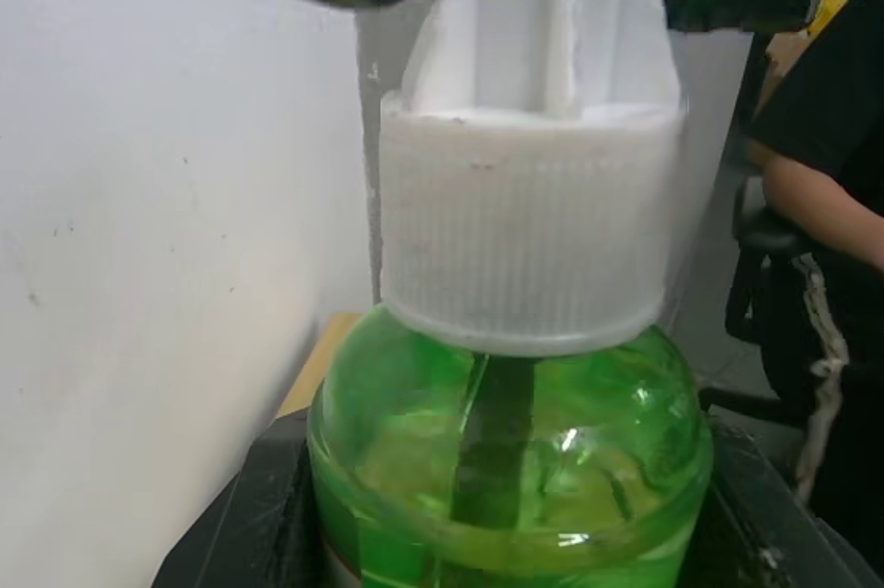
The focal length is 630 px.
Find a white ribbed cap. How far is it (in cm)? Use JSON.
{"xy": [550, 277], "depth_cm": 5.5}
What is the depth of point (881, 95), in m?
0.83
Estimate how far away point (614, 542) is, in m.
0.06
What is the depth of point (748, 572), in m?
0.06
